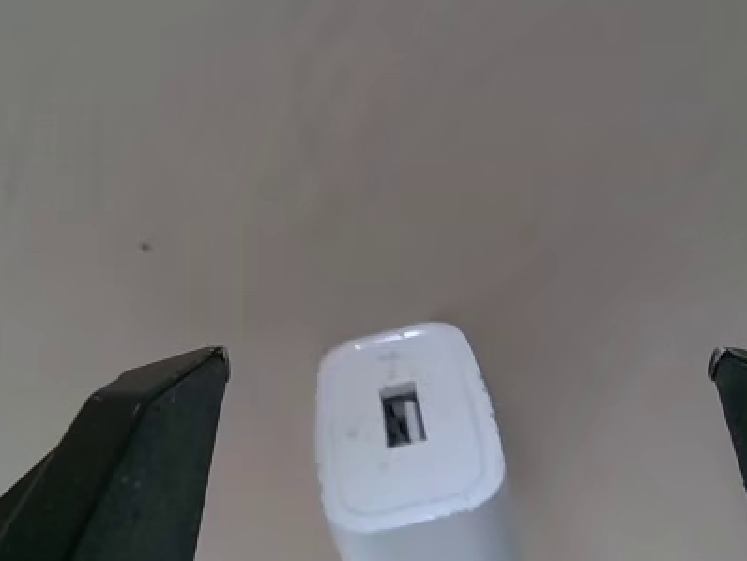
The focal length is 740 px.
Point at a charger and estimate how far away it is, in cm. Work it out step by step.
Pixel: (426, 526)
Edges: (338, 548), (507, 514)
Span in the image = √((507 − 338)² + (548 − 514)²) = 172 px
Real span ≈ 2.2 cm
Distance from the camera = focal length × real span / span in the image = 740 × 2.2 / 172 = 9.5 cm
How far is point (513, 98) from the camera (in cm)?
10.3
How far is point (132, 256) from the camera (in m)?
0.111
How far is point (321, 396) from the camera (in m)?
0.107
